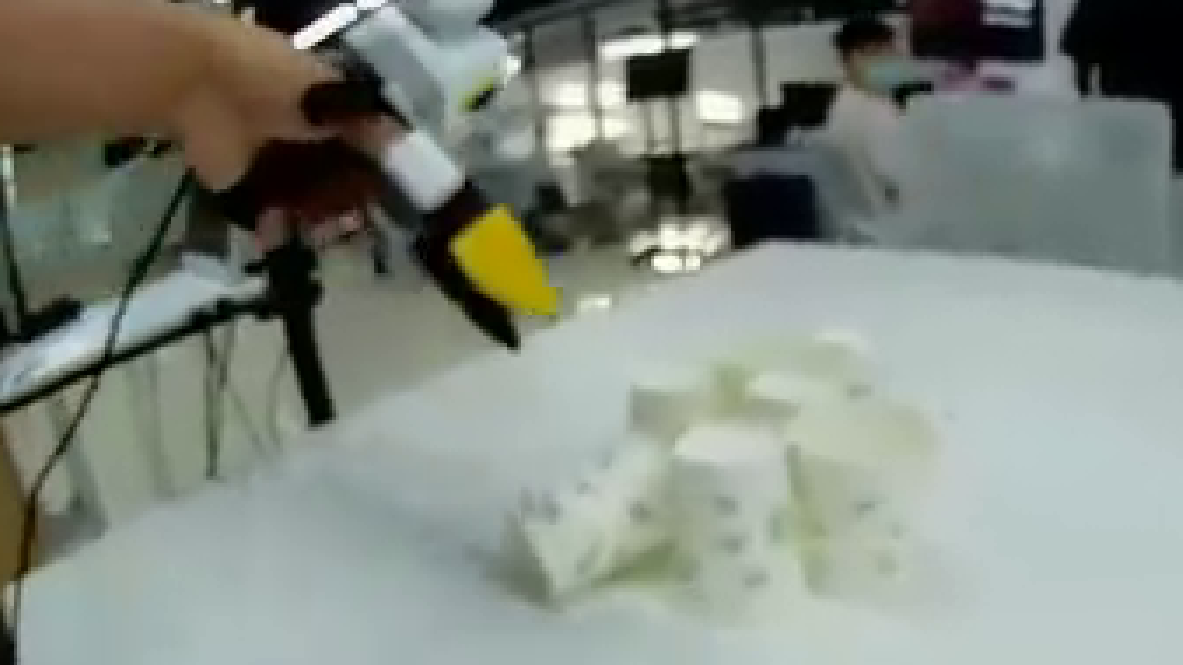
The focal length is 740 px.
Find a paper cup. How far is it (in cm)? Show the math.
Position in the image: (729, 470)
Endpoints: (674, 528), (792, 513)
Apparent size = √((792 - 674)² + (528 - 513)²) = 119 px
Actual size ≈ 5.5 cm
Distance = focal length · actual size / apparent size = 740 · 5.5 / 119 = 34.2 cm
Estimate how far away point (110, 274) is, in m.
4.604
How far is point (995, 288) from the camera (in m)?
0.883
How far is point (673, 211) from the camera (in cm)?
545.1
